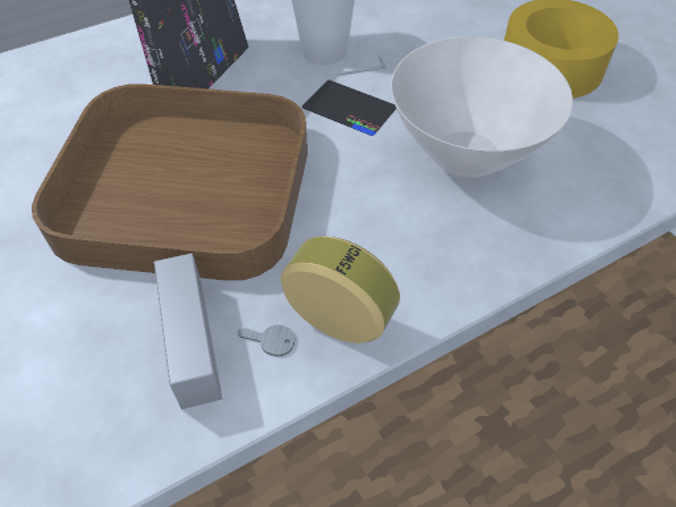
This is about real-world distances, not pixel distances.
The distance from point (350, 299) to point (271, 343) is 8.8 cm.
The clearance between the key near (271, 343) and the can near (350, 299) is 1.3 cm.
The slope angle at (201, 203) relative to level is 0°.
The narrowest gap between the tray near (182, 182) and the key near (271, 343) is 4.7 cm.
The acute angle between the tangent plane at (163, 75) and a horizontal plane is 89°.
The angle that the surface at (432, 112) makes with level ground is 55°.
